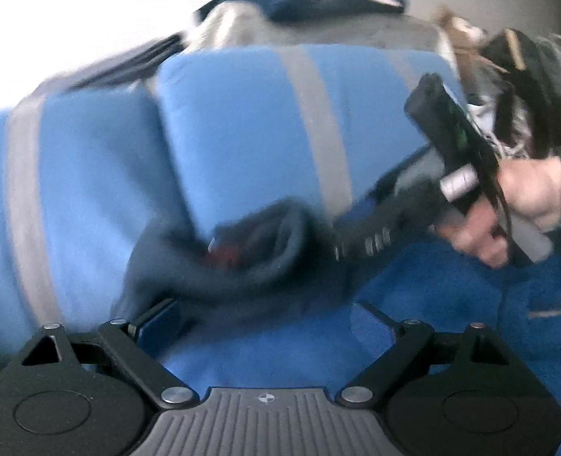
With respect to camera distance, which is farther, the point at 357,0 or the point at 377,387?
the point at 357,0

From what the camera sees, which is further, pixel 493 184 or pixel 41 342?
pixel 493 184

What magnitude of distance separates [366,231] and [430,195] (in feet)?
0.167

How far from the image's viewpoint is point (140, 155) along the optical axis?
307 millimetres

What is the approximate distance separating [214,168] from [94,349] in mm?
279

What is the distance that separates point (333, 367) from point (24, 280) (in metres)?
0.321

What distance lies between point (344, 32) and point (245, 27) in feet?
0.663

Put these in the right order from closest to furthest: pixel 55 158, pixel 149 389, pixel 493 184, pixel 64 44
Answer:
pixel 149 389
pixel 493 184
pixel 55 158
pixel 64 44

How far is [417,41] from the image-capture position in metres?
0.569

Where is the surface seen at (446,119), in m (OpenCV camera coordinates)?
(0.102, -0.066, 0.157)

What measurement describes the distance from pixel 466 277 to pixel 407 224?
122 mm

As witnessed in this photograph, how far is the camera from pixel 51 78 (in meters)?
0.447

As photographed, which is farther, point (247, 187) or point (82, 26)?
point (82, 26)

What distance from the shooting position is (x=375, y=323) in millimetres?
105

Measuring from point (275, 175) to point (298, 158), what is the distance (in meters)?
0.037

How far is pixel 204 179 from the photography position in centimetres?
33.5

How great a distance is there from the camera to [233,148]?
1.115ft

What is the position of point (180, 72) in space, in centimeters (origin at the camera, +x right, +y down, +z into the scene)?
(-12.4, -19.8, 33.1)

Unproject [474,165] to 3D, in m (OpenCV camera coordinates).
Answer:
(0.125, -0.041, 0.162)

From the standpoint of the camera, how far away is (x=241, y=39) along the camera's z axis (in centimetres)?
43.7

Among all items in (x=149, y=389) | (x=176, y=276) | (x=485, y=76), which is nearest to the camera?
(x=149, y=389)

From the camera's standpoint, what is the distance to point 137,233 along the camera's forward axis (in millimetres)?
289

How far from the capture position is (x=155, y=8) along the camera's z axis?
1.622 feet
